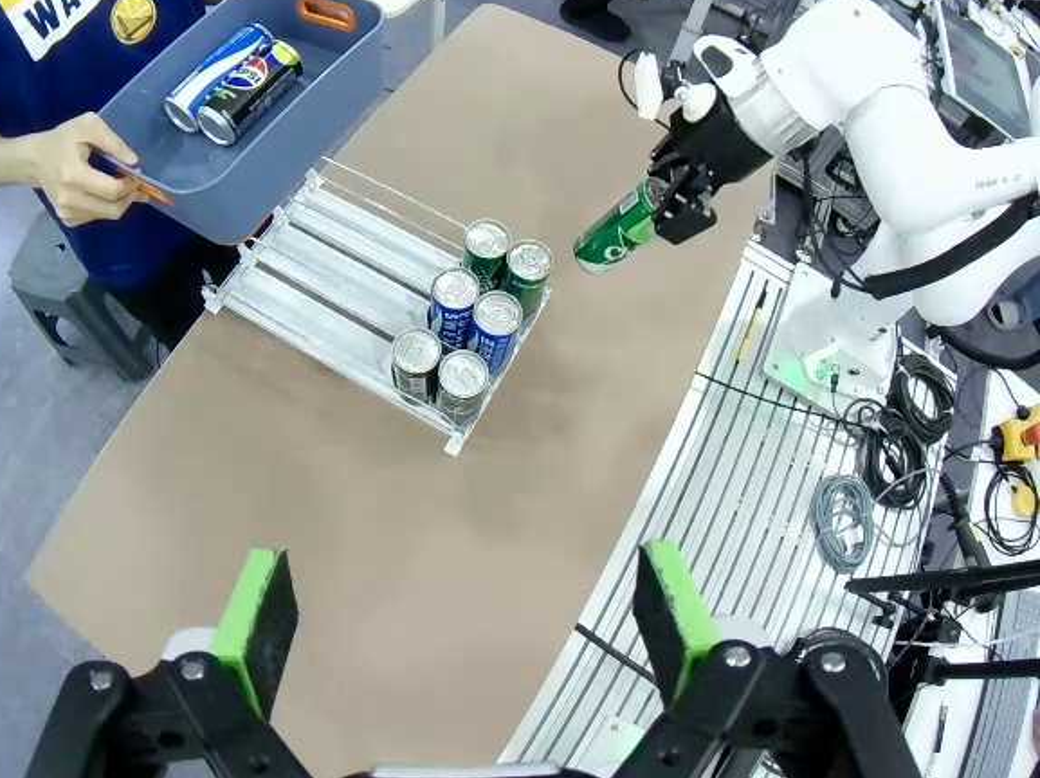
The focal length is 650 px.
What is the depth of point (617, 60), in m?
1.042
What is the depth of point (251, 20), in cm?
63.7
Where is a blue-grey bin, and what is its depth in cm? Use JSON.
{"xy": [220, 188], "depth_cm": 51.8}
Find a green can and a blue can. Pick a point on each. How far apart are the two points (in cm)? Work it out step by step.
Green can: at (626, 227), depth ~ 65.1 cm
Blue can: at (456, 287), depth ~ 68.0 cm
Offset across the image ~ 18.6 cm
Depth offset = 68.0 - 65.1 = 2.9 cm
Straight-line distance = sqrt(offset across the image**2 + depth offset**2) = sqrt(18.6**2 + 2.9**2) = 18.8 cm
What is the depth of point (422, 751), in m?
0.624
